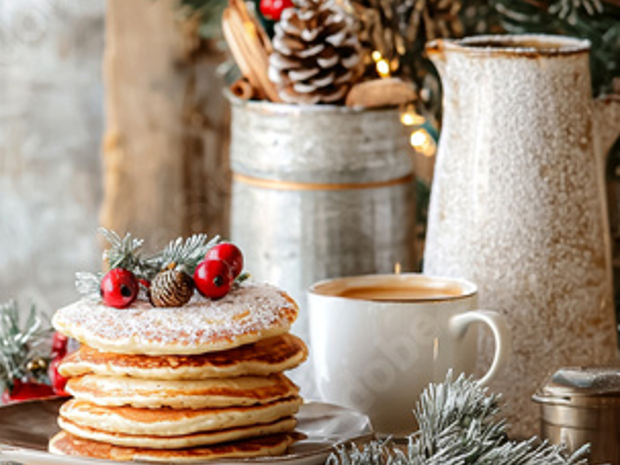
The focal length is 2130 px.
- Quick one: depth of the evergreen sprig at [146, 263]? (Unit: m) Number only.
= 1.159
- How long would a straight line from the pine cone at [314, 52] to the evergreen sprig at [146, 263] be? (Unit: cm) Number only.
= 21.1
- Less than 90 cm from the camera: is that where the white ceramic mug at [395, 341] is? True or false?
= false
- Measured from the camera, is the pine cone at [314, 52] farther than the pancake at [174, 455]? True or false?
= true
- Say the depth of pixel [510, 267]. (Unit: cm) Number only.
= 123.1
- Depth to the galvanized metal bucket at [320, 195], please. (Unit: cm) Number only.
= 130.8
